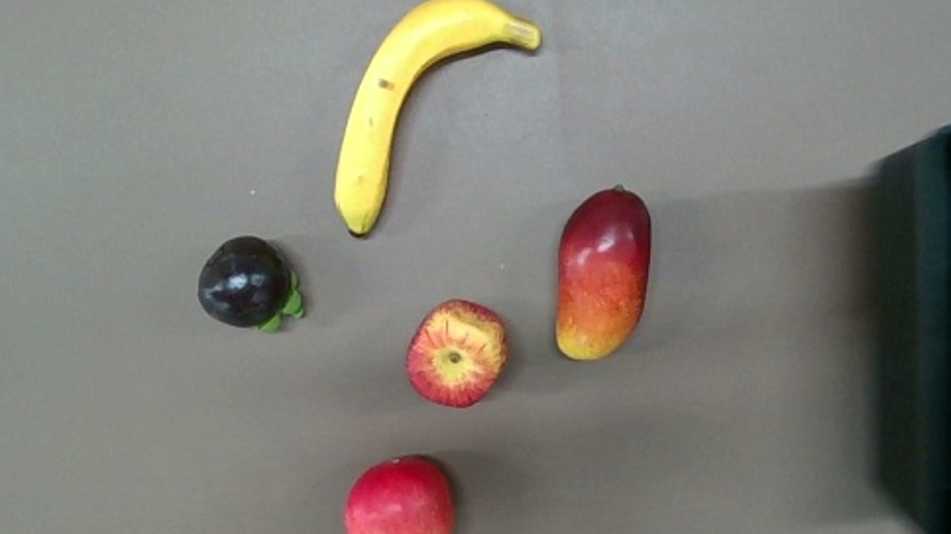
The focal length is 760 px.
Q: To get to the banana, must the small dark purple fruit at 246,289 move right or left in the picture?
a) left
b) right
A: b)
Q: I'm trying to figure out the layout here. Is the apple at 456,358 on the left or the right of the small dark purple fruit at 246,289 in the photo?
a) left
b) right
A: b)
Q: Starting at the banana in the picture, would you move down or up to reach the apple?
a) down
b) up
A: a)
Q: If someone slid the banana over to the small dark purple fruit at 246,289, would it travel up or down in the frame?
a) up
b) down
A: b)
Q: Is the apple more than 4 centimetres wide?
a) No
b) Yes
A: b)
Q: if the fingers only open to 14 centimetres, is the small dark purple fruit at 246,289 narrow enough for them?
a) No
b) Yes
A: b)
